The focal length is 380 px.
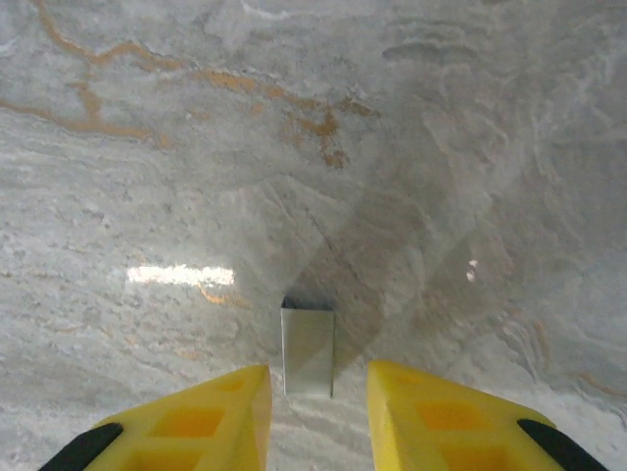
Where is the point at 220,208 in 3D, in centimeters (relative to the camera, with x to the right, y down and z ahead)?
(-2.1, -0.6, 8.7)

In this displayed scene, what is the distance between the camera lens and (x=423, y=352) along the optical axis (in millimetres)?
95

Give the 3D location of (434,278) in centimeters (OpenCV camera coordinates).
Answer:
(2.7, 1.0, 8.8)

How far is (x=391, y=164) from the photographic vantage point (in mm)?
79

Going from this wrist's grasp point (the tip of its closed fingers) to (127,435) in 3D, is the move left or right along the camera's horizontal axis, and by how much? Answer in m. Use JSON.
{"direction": "left", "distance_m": 0.031}

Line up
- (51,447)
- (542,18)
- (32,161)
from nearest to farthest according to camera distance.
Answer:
(542,18) < (32,161) < (51,447)

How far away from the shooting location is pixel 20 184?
0.09m

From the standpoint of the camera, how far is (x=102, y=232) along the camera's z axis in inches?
3.67

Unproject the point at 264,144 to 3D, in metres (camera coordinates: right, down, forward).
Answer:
(-0.011, -0.019, 0.081)

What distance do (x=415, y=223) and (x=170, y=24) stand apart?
0.06 metres

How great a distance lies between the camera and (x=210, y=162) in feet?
0.28

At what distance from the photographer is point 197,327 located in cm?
10.0

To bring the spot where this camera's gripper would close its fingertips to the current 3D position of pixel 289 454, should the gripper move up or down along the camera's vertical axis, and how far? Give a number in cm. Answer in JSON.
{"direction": "down", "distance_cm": 3.0}

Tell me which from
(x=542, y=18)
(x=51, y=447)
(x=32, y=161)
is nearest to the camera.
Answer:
(x=542, y=18)

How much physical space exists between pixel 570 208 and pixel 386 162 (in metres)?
0.04

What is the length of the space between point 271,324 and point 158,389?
4.2cm

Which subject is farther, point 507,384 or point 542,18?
point 507,384

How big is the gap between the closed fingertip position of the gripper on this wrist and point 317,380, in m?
0.009

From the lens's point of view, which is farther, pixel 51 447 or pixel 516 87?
pixel 51 447

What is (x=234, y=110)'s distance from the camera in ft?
0.26

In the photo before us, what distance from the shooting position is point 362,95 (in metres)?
0.07

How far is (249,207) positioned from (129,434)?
0.159 ft

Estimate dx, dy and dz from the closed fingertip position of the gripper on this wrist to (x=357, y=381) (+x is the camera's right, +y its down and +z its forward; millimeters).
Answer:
(10, 3, 7)

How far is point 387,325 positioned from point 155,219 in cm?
6.1

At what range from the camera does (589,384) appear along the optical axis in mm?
93

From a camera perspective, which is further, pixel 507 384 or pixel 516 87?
pixel 507 384
